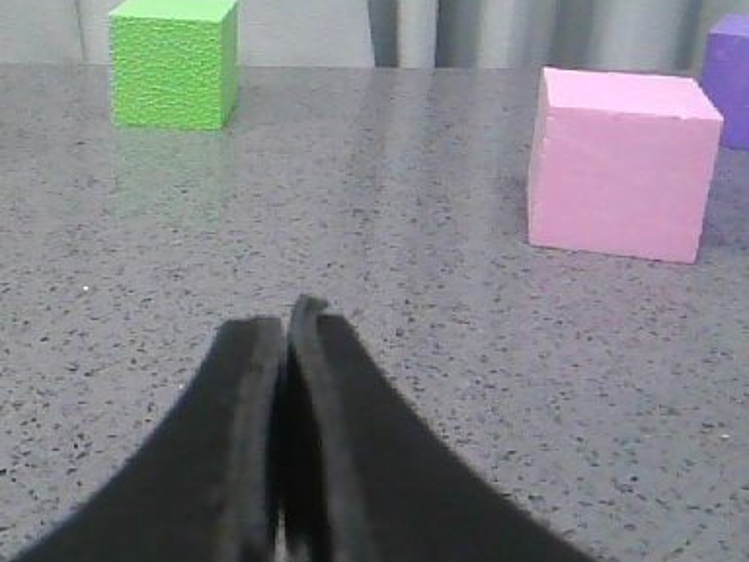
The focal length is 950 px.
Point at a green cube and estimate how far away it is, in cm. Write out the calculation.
Location: (174, 43)
Edge pixels: (112, 61), (235, 61)
Apparent size = 235 - 112 = 123 px
True size ≈ 6.6 cm
Depth = focal length × true size / apparent size = 950 × 6.6 / 123 = 51.0 cm
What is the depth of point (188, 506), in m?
0.074
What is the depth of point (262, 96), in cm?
57.5
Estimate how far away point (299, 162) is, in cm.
46.9
